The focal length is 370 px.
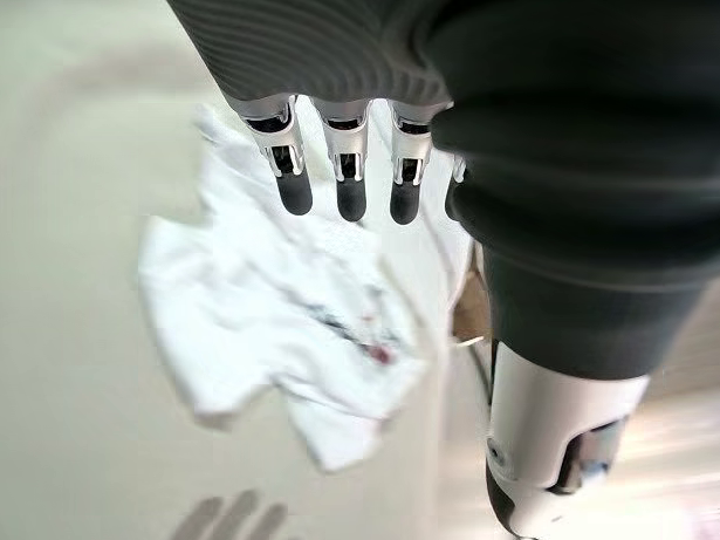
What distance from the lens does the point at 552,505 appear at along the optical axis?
0.294 ft

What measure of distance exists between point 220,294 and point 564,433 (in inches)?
9.95

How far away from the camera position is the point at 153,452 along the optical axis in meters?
0.23

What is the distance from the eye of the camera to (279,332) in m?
0.30

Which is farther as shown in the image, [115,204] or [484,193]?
[115,204]

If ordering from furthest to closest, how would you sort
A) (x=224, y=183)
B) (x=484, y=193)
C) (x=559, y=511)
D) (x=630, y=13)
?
1. (x=224, y=183)
2. (x=559, y=511)
3. (x=484, y=193)
4. (x=630, y=13)

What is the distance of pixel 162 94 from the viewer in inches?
12.30

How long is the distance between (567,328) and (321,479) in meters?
0.31

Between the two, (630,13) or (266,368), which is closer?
(630,13)

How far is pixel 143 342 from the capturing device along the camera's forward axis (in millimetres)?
242

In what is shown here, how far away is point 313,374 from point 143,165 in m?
0.20

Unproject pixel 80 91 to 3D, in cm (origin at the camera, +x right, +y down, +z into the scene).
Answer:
(-18.4, -11.7, 25.5)

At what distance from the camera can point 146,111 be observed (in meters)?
0.29

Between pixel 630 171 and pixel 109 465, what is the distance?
11.01 inches

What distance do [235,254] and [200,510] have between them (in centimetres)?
18.3

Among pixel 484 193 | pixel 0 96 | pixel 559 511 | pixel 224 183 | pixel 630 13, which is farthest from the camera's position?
pixel 224 183

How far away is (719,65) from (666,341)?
0.04 metres

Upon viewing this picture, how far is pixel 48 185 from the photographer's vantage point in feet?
0.75

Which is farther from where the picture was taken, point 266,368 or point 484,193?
point 266,368

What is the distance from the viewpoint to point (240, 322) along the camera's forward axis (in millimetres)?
283

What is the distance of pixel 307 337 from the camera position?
32.2 cm

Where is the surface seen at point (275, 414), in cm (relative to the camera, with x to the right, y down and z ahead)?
(-6.6, 11.5, 28.8)

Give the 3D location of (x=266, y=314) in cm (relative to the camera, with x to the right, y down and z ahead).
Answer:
(-7.6, 3.7, 30.2)
